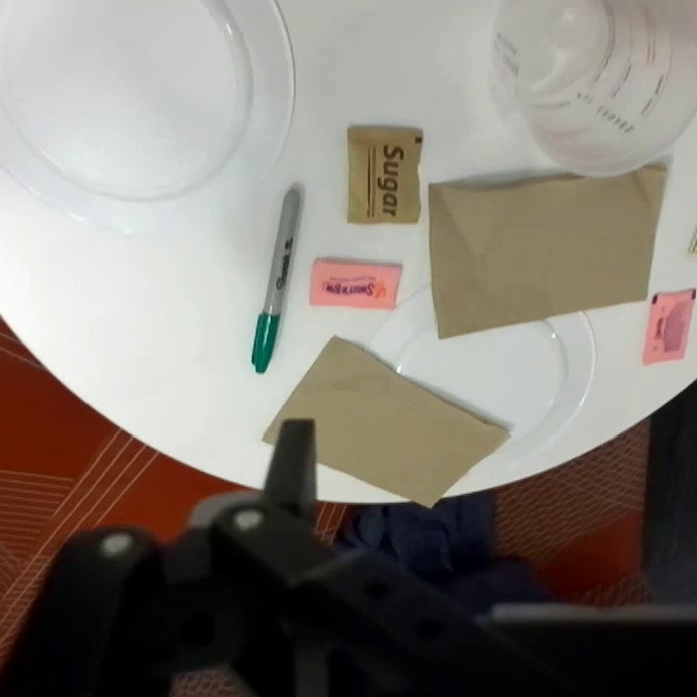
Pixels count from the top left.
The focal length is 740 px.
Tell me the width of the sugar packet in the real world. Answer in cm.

4.5 cm.

